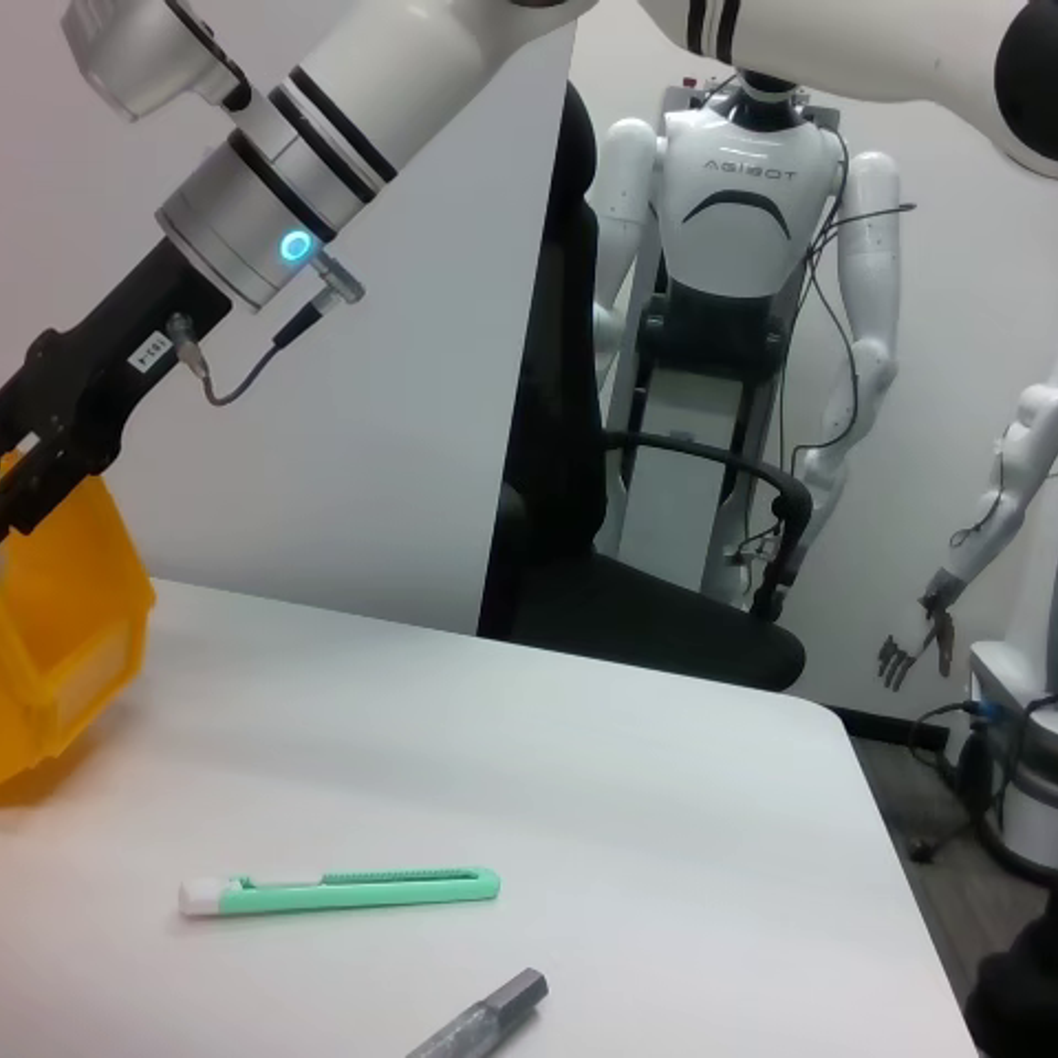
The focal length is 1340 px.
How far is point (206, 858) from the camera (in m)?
0.530
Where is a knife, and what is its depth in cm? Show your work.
Location: (340, 887)
Edge pixels: (179, 899), (498, 881)
Size in the image = √((498 - 179)² + (899 - 881)²) = 320 px
Physical size ≈ 12.5 cm
Distance = focal length × physical size / size in the image = 1340 × 12.5 / 320 = 52.3 cm
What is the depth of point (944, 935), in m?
2.201
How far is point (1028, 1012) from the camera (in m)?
1.530
